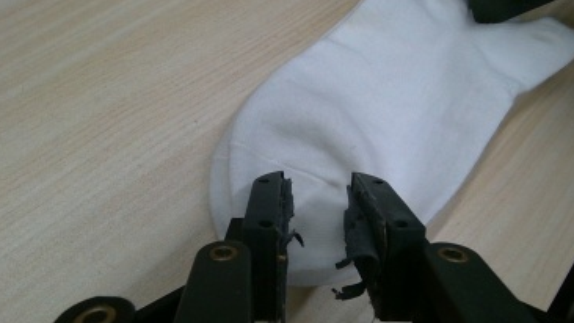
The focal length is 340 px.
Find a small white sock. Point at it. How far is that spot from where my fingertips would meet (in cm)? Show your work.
Where the fingertips would meet: at (317, 207), depth ≈ 11.4 cm
Small white sock: at (385, 105), depth ≈ 13.5 cm
Forward = object depth - fingertip depth = 13.5 - 11.4 = 2.1 cm
Right of the fingertips ≈ 2.9 cm
Down from the fingertips ≈ -3.9 cm
Distance = √(forward² + right² + down²) = √(2.1² + 2.9² + (-3.9)²) = 5.3 cm
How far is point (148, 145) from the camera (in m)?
0.123
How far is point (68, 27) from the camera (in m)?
0.135
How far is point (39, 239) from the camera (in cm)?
10.5
